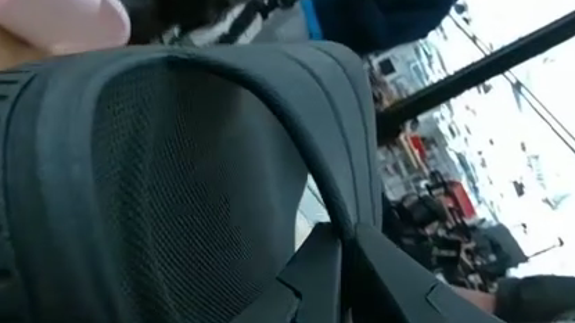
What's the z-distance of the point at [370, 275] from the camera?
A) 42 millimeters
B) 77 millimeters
B
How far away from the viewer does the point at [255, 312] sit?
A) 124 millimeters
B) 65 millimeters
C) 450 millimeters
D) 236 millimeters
B
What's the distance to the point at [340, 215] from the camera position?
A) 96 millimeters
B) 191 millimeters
A
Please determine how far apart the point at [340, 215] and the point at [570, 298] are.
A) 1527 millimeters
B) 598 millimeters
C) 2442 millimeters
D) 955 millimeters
D
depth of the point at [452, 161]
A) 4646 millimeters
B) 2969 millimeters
A
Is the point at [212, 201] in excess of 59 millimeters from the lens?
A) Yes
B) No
A
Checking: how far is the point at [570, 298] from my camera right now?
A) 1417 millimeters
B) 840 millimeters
B
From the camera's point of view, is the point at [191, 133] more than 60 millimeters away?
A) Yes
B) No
A
